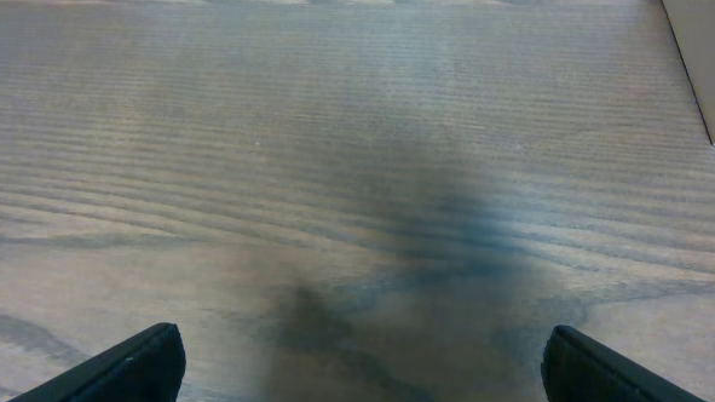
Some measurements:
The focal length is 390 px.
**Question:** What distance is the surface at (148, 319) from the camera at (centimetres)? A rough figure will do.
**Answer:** Around 19 cm.

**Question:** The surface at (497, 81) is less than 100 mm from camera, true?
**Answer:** nope

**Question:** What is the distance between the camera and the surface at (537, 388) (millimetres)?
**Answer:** Roughly 156 mm.

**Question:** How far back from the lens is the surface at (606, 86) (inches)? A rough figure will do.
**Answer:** Close to 9 in.

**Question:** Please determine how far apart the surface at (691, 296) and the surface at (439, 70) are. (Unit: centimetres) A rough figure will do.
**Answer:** It's about 17 cm.

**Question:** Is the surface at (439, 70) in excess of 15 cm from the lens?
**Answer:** yep

